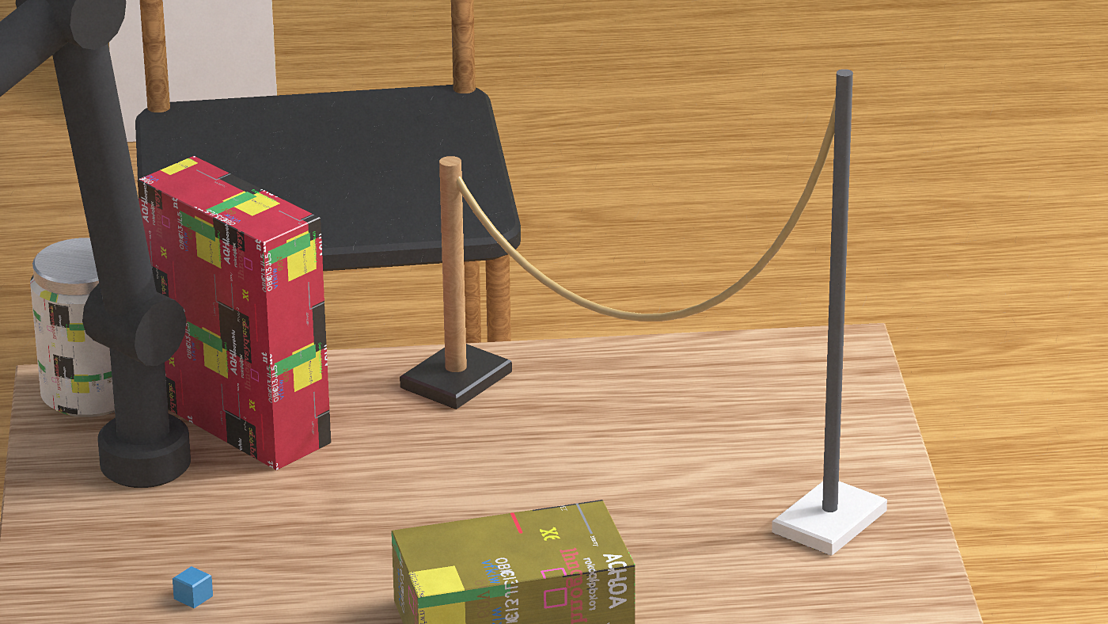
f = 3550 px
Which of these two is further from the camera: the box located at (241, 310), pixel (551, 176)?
Pixel (551, 176).
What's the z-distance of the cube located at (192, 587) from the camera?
That's 2.83 m.
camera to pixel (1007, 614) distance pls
Maybe 4.23 m.
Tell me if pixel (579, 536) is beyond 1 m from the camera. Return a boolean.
true
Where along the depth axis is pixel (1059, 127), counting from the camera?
It's roughly 5.36 m from the lens.
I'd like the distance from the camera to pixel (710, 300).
Somewhere near 2.92 m.
